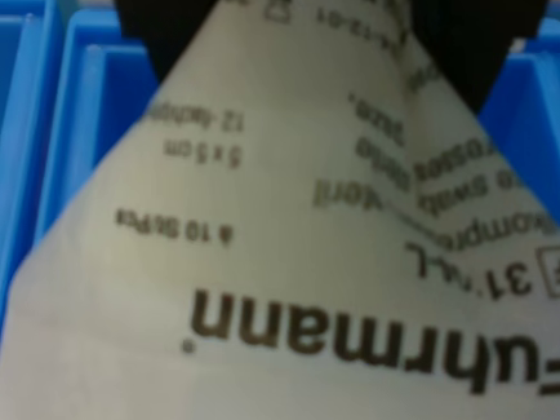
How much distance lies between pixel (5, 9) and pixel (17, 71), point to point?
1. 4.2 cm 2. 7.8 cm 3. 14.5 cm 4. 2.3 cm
4
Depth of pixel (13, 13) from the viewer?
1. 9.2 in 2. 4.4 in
1
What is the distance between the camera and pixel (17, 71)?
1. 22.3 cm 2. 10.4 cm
1
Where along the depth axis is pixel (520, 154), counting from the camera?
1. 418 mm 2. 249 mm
2
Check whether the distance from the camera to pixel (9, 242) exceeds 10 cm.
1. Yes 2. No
1
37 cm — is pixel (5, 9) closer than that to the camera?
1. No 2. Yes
2
